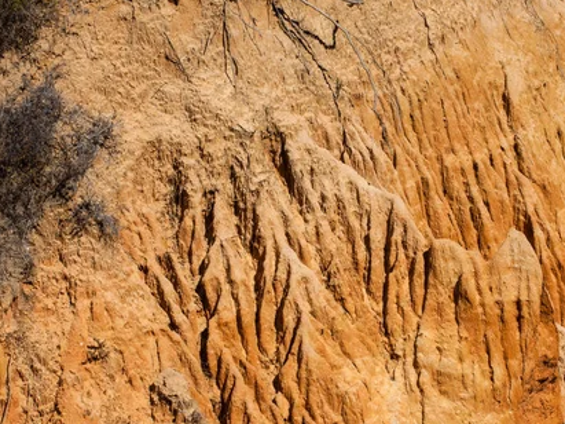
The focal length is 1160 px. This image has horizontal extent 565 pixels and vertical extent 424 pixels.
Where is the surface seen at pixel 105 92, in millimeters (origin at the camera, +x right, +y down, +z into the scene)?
(-2716, -1822, 17950)

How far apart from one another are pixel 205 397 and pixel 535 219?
5.76 metres

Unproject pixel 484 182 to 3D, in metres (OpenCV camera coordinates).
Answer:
(3.15, -0.46, 18.01)

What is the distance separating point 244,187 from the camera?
1728 centimetres

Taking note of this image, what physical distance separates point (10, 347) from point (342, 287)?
4784mm

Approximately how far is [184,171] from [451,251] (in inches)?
162

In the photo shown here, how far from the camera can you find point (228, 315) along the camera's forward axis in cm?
1659

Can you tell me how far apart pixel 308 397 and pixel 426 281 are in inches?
99.2

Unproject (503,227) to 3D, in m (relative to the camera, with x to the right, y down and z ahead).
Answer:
(3.42, 0.24, 17.86)

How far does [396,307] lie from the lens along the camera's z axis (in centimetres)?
1705

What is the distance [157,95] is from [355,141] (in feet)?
10.2

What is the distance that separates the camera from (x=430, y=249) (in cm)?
1710

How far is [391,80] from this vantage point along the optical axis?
60.5 feet

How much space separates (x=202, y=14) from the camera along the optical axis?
1846 cm

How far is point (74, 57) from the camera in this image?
18.1 m

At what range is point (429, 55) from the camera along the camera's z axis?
18672mm

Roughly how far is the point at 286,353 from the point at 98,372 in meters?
2.64

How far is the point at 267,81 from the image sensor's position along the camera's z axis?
59.5 ft
